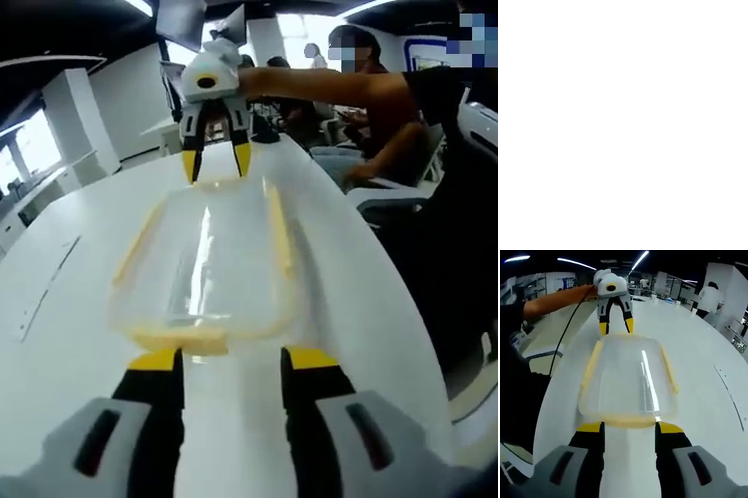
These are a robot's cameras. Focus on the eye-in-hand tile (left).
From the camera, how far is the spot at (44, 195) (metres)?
1.881

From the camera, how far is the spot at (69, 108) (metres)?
2.336

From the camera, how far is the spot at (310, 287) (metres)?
0.224

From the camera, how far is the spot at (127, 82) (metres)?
3.112

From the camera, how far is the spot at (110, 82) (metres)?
2.979

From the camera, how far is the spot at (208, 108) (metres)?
0.269

